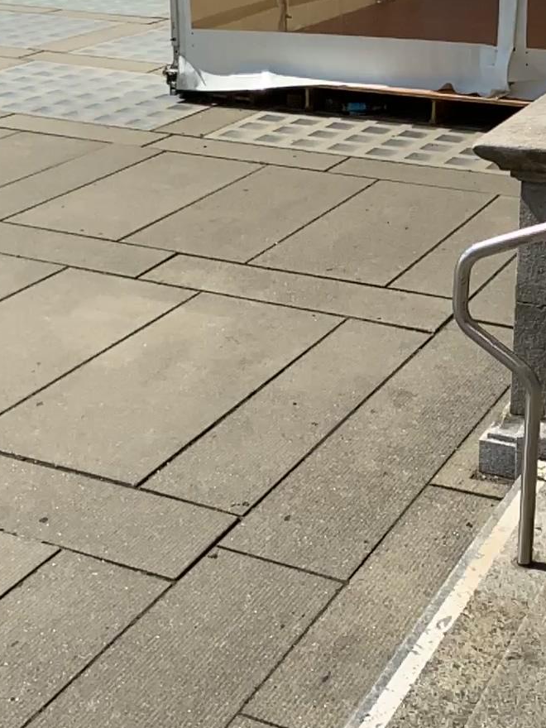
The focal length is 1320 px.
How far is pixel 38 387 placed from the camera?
494 centimetres

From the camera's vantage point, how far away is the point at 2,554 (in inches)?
157

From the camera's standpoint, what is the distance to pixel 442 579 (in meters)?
3.78

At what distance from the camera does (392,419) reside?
476 cm

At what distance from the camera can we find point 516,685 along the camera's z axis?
2958 millimetres

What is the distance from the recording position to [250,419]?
475 cm

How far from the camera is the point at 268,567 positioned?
391 cm
